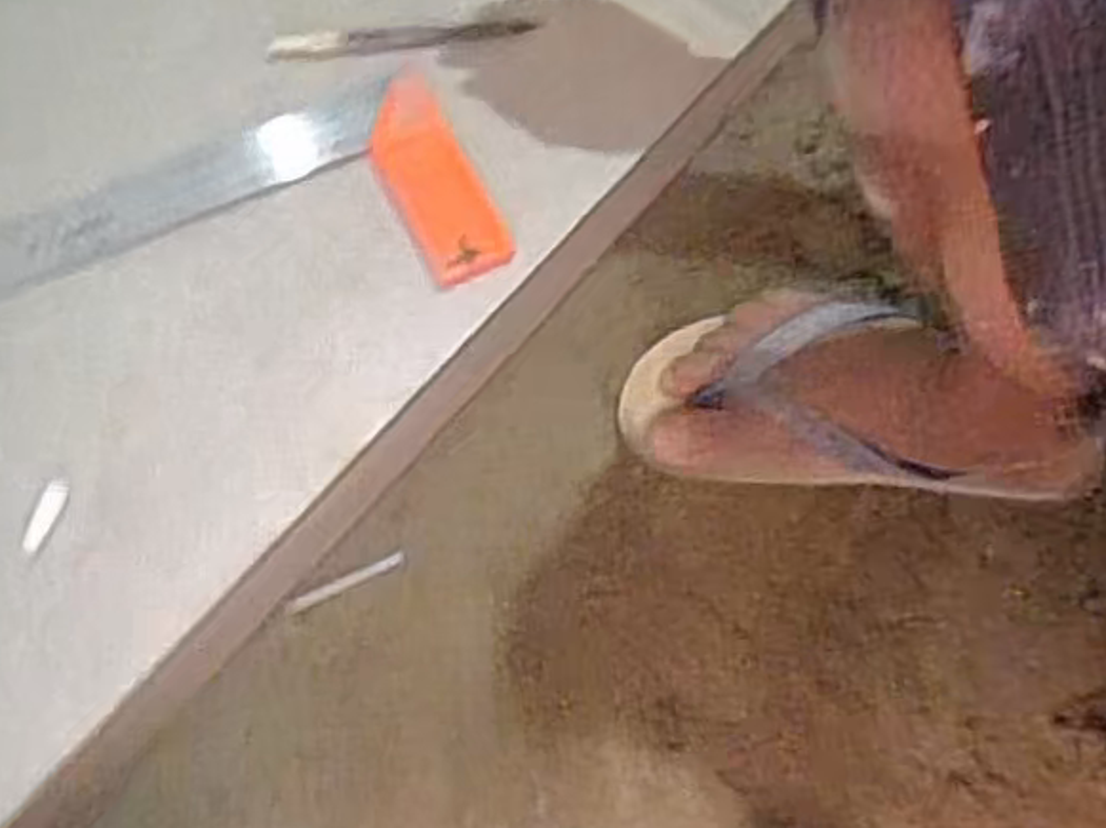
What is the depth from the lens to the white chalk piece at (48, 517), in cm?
51.8
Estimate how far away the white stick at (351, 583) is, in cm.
59.9
